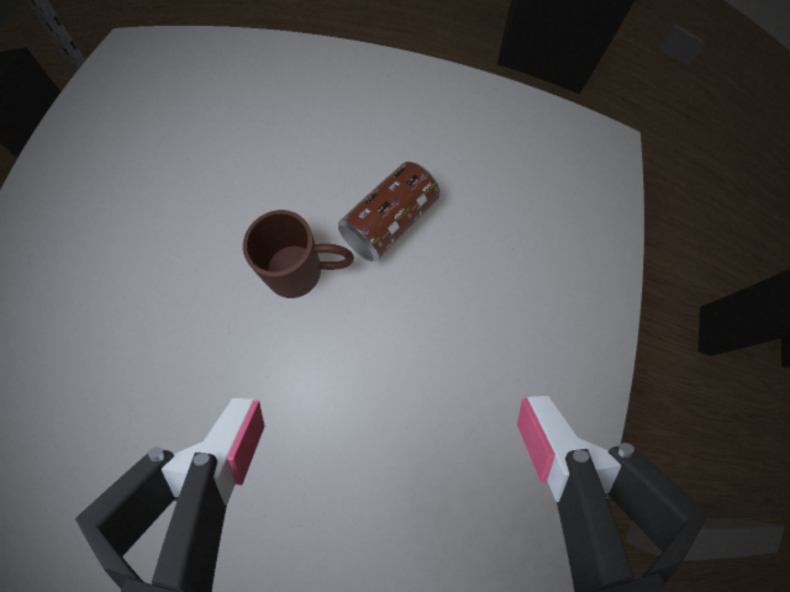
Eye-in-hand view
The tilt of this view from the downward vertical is 16 deg.
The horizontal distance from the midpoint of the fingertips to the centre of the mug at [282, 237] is 20 centimetres.
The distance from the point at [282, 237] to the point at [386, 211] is 13 centimetres.
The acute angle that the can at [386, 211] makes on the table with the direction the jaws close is 48 deg.
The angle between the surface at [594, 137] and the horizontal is 0 deg.
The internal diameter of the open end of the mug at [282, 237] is 7 centimetres.
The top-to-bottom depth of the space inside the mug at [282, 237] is 9 centimetres.
